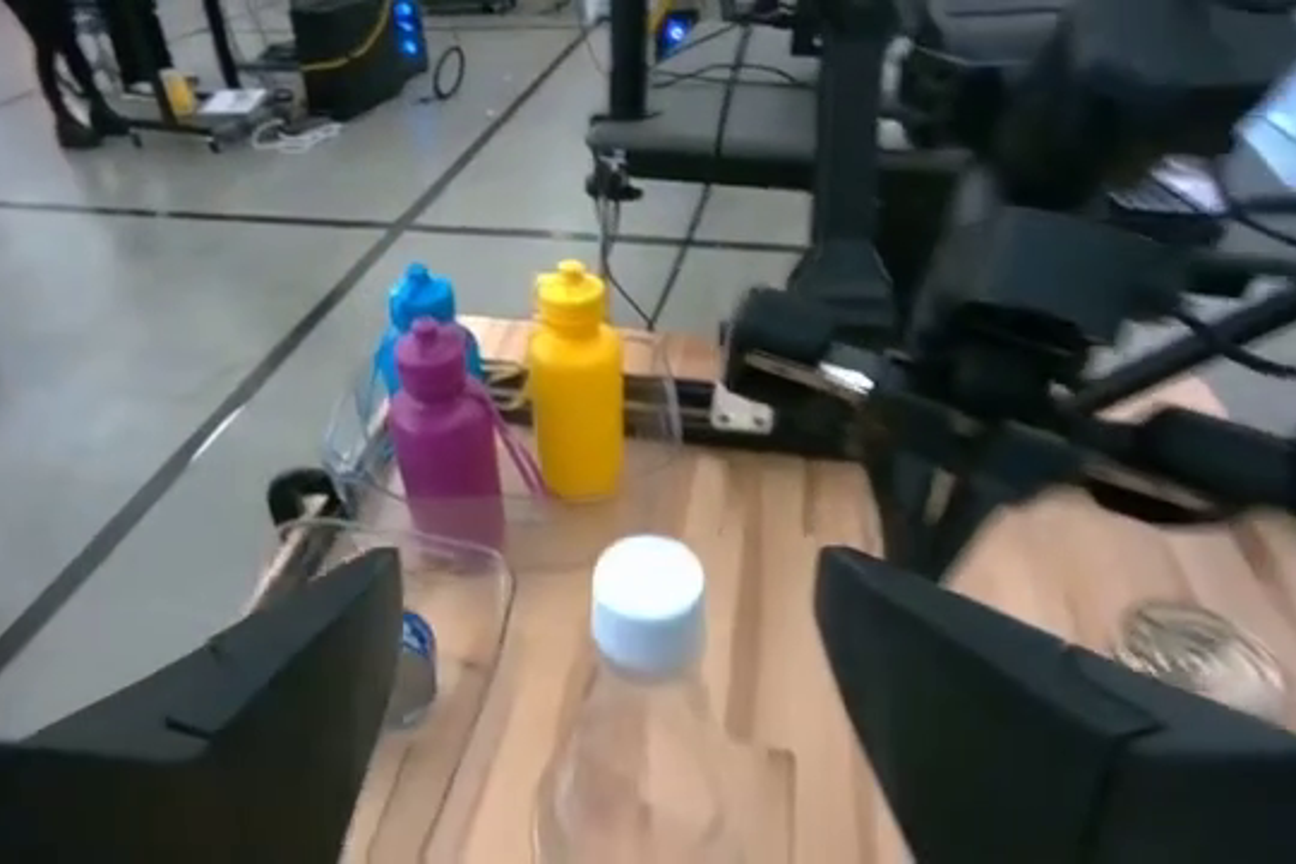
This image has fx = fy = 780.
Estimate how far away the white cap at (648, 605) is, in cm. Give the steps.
Physical span ≈ 3.9 cm
Edge pixels: (648, 534), (648, 680)
Span in pixels = 680 − 534 = 146 px
Distance = focal length × physical span ÷ span in pixels = 780 × 3.9 ÷ 146 = 20.8 cm
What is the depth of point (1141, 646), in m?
0.460
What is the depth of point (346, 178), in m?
3.648
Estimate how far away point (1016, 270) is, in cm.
24.2
